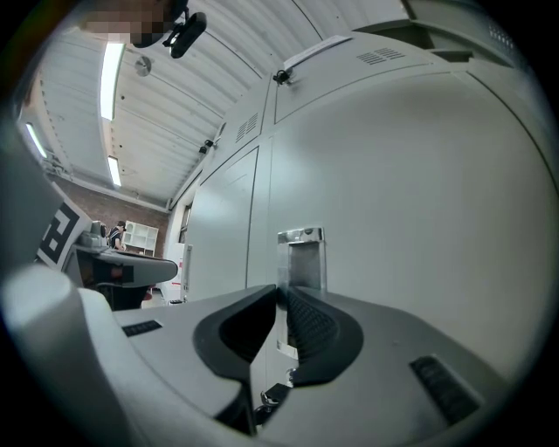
Now find how far the recessed bright-metal pull handle near column 300, row 254 is from the surface at column 199, row 153. In mm, please. Roughly is fine. -> 2706 mm.
I want the one farther from the camera, the recessed bright-metal pull handle near column 300, row 254 or the surface at column 316, row 294. -> The recessed bright-metal pull handle near column 300, row 254.
which of the surface at column 181, row 244 and the surface at column 362, row 123 does the camera see from farther away -> The surface at column 181, row 244.
